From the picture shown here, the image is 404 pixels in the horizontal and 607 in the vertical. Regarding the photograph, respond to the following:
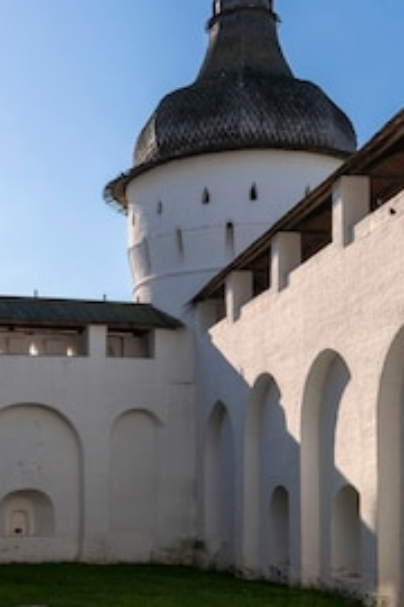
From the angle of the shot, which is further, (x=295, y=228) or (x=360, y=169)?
(x=295, y=228)

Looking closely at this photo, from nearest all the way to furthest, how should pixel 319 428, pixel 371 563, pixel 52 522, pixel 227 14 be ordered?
pixel 371 563 → pixel 319 428 → pixel 52 522 → pixel 227 14

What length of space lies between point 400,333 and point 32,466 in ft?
44.6

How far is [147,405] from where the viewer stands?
1099 inches

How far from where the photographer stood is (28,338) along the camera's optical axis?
2941cm

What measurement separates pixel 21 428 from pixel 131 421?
227cm

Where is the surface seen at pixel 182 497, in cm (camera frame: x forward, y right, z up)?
(2789, -39, -393)

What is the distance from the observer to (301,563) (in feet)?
65.3

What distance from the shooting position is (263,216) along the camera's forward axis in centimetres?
2949

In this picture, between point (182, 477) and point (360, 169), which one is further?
point (182, 477)

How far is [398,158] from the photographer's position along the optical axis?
1815 cm

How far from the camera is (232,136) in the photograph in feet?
97.3

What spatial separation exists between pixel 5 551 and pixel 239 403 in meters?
6.26

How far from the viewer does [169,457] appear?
28.0 meters

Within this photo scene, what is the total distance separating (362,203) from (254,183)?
11.8 metres

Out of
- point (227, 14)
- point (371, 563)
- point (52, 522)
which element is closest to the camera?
point (371, 563)

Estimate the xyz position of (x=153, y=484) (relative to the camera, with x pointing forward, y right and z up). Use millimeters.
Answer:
(28120, -992, -3694)

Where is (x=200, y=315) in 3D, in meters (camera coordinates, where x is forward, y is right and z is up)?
(27.64, -0.02, -0.24)

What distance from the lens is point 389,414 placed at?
16.3 meters

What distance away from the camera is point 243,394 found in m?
23.8

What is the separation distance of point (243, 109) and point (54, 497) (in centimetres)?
939

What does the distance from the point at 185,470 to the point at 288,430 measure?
7.41 m
